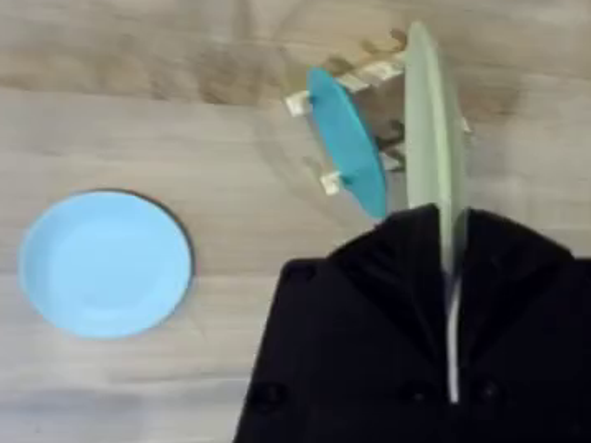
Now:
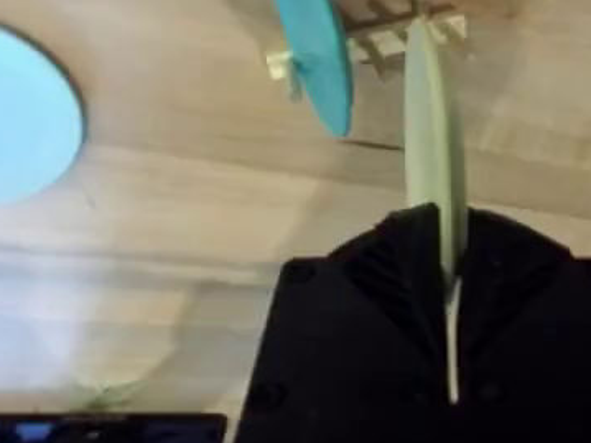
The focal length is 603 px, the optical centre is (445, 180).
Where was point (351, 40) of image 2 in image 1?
[383, 152]
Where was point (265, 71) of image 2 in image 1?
[322, 190]
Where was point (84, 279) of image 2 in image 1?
[199, 399]
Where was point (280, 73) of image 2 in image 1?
[333, 189]
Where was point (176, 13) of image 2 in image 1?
[252, 160]
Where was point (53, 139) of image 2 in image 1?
[170, 274]
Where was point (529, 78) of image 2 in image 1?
[533, 159]
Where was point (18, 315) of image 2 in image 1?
[147, 442]
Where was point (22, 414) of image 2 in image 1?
out of view
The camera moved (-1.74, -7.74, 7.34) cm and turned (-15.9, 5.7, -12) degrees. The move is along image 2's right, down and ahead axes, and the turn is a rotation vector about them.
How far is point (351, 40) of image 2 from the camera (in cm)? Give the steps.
Same point in image 1: (383, 152)
Lens distortion: small
Corrected for the turn = (383, 152) rotated by (15.9, -5.7, 12) degrees = (342, -43)
Disparity in y = -43 - 40 = -83 px
Pixels from centre = -43 - 180 = -223 px
Depth = (focal length · move down - pixels from centre · move ahead) / disparity = (603 · (-7.74) - (-223) · 7.34) / (-83) = (-4667.22 - (-1636.82)) / (-83) = -3030.4 / (-83) = 36.5 cm
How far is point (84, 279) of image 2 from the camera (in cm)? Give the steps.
Same point in image 1: (199, 399)
Lens distortion: small
Corrected for the turn = (199, 399) rotated by (15.9, -5.7, 12) degrees = (116, 169)
Disparity in y = 169 - 279 = -110 px
Pixels from centre = 169 - 180 = -11 px
Depth = (focal length · move down - pixels from centre · move ahead) / disparity = (603 · (-7.74) - (-11) · 7.34) / (-110) = (-4667.22 - (-80.74)) / (-110) = -4586.48 / (-110) = 41.7 cm
